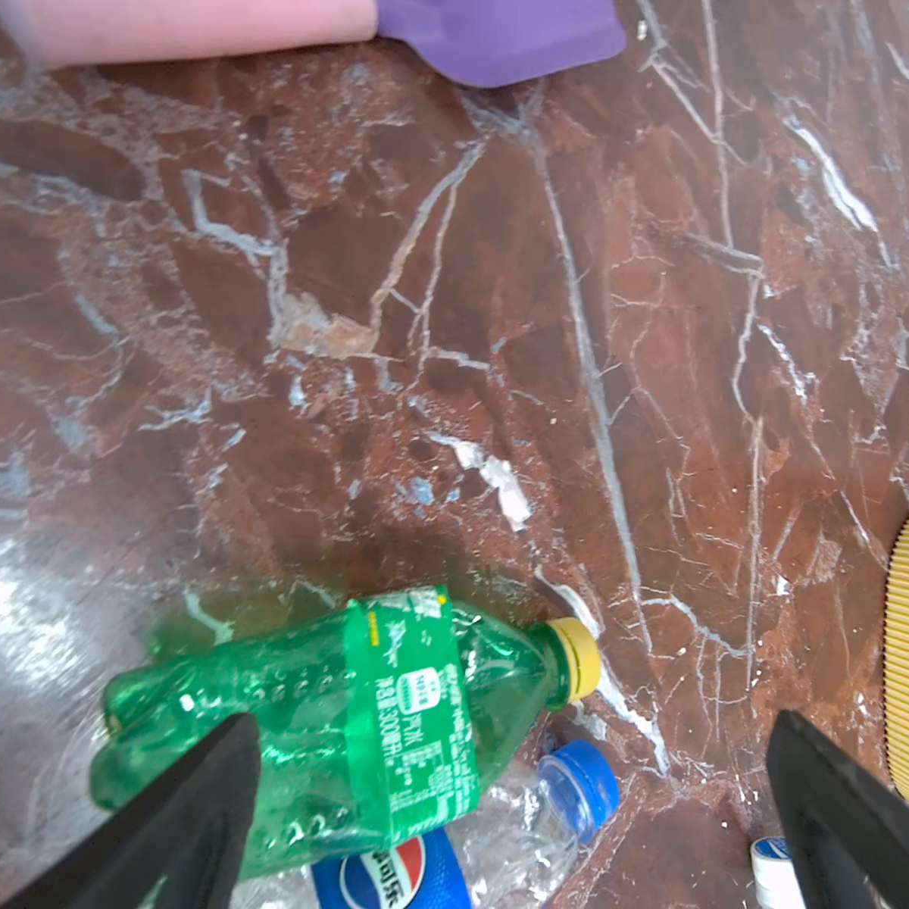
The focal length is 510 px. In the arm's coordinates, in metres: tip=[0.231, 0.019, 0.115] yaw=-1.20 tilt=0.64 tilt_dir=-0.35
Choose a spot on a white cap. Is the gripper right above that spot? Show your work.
White cap: at (768, 869)
Spot straight below the gripper: (394, 619)
Offset right in the picture ≈ 0.205 m
Offset up in the picture ≈ -0.157 m
Picture right, in the arm's axes = (cos(yaw), sin(yaw)) = (cos(-1.20), sin(-1.20)) = (0.362, -0.932)
Picture up, in the arm's axes = (-sin(yaw), cos(yaw)) = (0.932, 0.362)
Move = offset right × picture right + offset up × picture up = 0.205 × (0.362, -0.932) + (-0.157) × (0.932, 0.362) = (-0.072, -0.248) m
Goal = tip + move = (0.231, 0.019) + (-0.072, -0.248) = (0.159, -0.229) m
Distance to move = √((-0.072)² + (-0.248)²) = 0.258 m
Lined up (within 0.02 m)? 0.258 ≥ 0.02, so no
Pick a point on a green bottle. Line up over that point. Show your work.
Green bottle: at (395, 695)
Spot straight below the gripper: (394, 619)
Offset right in the picture ≈ -0.001 m
Offset up in the picture ≈ -0.020 m
Picture right, in the arm's axes = (cos(yaw), sin(yaw)) = (cos(-1.20), sin(-1.20)) = (0.362, -0.932)
Picture up, in the arm's axes = (-sin(yaw), cos(yaw)) = (0.932, 0.362)
Move = offset right × picture right + offset up × picture up = -0.001 × (0.362, -0.932) + (-0.020) × (0.932, 0.362) = (-0.019, -0.006) m
Goal = tip + move = (0.231, 0.019) + (-0.019, -0.006) = (0.212, 0.013) m
Distance to move = √((-0.019)² + (-0.006)²) = 0.01992 m
Lined up before the move (within 0.02 m)? 0.01992 < 0.02, so yes
